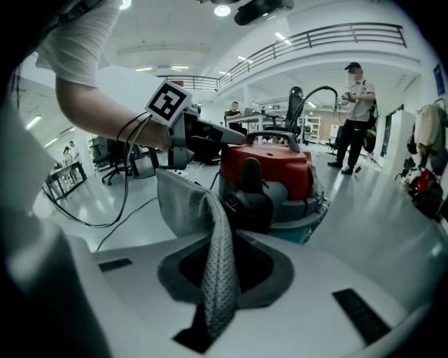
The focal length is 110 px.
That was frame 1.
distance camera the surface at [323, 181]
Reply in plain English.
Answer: The camera depth at the surface at [323, 181] is 0.932 m.
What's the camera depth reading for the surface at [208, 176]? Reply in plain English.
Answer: The surface at [208, 176] has a depth from the camera of 1.181 m.
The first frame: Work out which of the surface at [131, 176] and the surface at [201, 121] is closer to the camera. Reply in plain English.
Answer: Of the surface at [201, 121] and the surface at [131, 176], the one nearer the lens is the surface at [201, 121].
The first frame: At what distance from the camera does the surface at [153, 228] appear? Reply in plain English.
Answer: The z-distance from the camera to the surface at [153, 228] is 0.544 m.
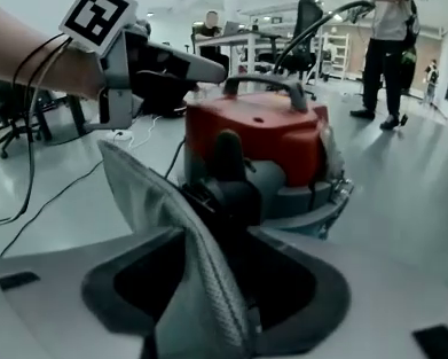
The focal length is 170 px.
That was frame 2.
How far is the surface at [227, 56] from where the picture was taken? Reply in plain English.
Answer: The distance between the camera and the surface at [227, 56] comes out to 2.388 m.
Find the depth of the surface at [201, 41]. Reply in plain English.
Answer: The camera is separated from the surface at [201, 41] by 1.953 m.
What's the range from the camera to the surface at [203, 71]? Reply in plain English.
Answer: Looking through the camera, the surface at [203, 71] is about 0.185 m away.
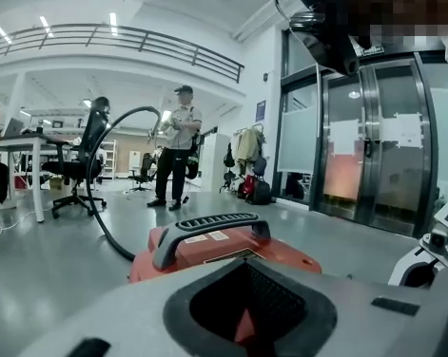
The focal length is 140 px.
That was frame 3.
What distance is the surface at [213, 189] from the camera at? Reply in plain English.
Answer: The picture puts the surface at [213, 189] at a depth of 3.961 m.
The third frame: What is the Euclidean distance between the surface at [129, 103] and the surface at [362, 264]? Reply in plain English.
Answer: The surface at [129, 103] and the surface at [362, 264] are 6.119 m apart.
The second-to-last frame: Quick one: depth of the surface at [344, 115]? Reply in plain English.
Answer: The surface at [344, 115] sits 1.492 m from the camera.
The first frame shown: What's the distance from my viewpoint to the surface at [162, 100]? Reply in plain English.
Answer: The range from the camera to the surface at [162, 100] is 0.141 m.
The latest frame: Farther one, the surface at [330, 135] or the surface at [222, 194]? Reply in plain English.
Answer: Of the surface at [330, 135] and the surface at [222, 194], the one farther from the camera is the surface at [222, 194].
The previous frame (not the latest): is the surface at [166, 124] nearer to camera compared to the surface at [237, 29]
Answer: Yes
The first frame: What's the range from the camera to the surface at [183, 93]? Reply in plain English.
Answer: The surface at [183, 93] is at a depth of 0.145 m.
